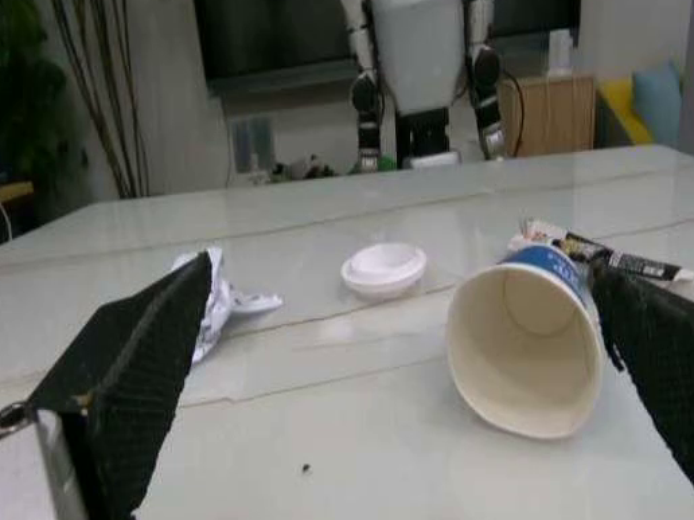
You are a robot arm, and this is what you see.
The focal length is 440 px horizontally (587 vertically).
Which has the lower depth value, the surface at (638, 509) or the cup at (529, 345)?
The surface at (638, 509)
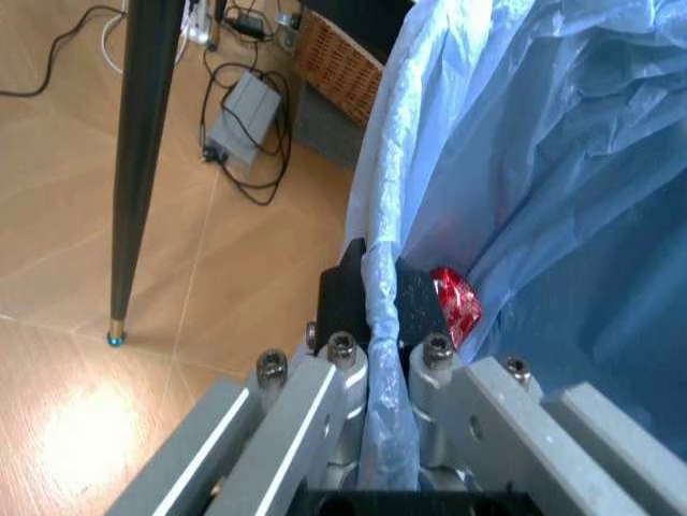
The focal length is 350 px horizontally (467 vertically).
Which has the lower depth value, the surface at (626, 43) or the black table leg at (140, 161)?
The surface at (626, 43)
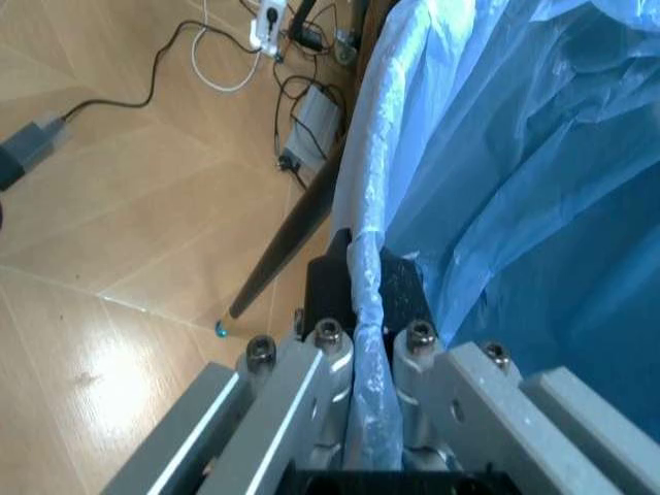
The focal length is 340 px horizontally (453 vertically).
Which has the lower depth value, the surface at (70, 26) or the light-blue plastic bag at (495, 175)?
The light-blue plastic bag at (495, 175)
